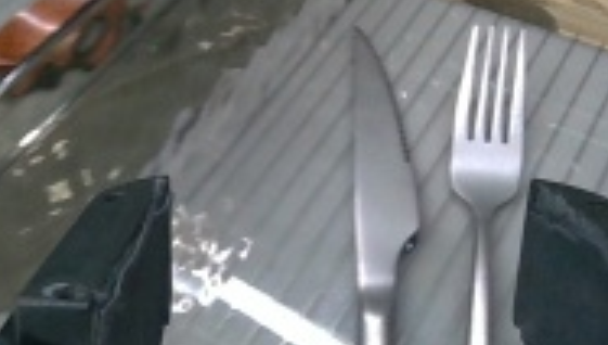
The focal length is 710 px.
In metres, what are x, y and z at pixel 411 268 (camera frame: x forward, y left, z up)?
(0.225, -0.033, -0.030)

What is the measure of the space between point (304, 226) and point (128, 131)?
0.214ft

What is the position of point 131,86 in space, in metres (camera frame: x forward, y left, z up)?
(0.217, 0.054, 0.027)

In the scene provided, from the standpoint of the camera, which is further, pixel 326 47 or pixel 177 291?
pixel 326 47

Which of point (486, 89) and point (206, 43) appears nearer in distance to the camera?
point (206, 43)

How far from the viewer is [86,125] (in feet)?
0.67

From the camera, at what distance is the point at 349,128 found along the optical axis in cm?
25.9

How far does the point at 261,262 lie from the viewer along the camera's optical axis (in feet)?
0.76

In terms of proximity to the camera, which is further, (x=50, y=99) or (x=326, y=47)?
(x=326, y=47)

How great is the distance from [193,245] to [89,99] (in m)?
0.06

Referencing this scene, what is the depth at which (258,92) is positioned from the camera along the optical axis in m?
0.27

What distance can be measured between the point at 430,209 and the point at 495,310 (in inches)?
1.57

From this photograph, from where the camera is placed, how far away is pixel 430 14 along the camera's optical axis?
0.29 m

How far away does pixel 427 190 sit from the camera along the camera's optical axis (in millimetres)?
241

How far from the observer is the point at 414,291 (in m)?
0.22

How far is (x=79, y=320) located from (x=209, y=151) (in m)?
0.19

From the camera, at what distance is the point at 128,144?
0.22m

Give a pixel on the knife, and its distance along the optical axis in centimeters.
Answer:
(378, 275), 22.0 centimeters
